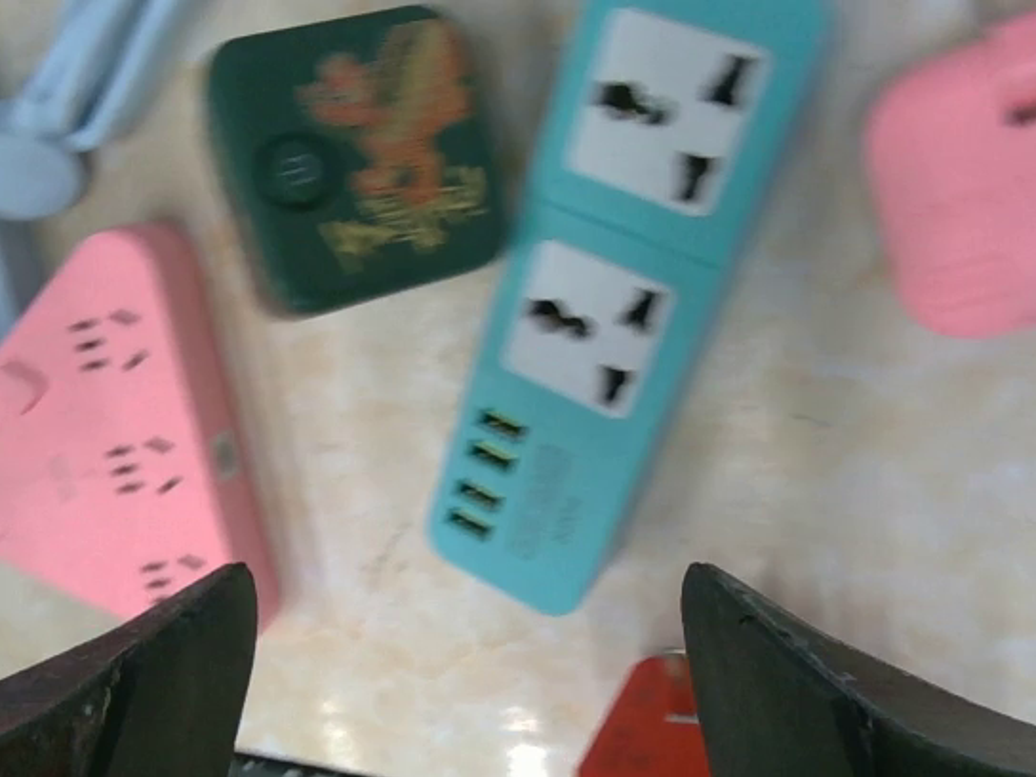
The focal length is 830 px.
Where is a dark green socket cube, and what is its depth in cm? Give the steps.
Position in the image: (353, 151)
Opposite edges: (228, 190), (486, 117)
Size in the image = √((486 - 228)² + (190 - 117)²) = 268 px
Actual size ≈ 5.7 cm
Depth = focal length · actual size / size in the image = 830 · 5.7 / 268 = 17.7 cm
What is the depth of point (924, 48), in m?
0.17
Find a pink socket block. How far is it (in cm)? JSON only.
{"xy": [73, 467], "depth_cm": 27.3}
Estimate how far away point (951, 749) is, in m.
0.07
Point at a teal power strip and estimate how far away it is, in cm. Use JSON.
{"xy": [684, 80], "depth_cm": 16.7}
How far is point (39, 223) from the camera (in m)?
0.30
